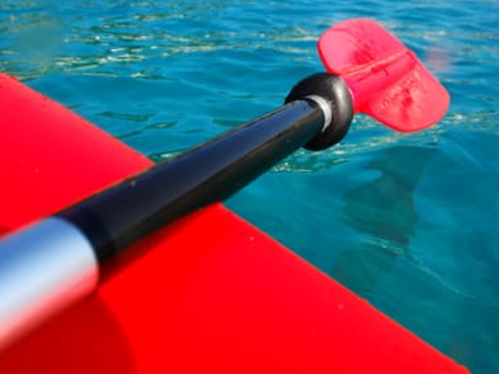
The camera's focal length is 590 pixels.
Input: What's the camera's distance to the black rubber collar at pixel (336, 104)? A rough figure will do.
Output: 550 millimeters
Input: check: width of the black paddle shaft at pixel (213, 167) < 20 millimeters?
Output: no
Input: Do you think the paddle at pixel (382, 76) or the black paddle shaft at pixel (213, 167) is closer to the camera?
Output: the black paddle shaft
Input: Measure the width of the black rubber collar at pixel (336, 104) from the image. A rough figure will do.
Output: 66 millimeters
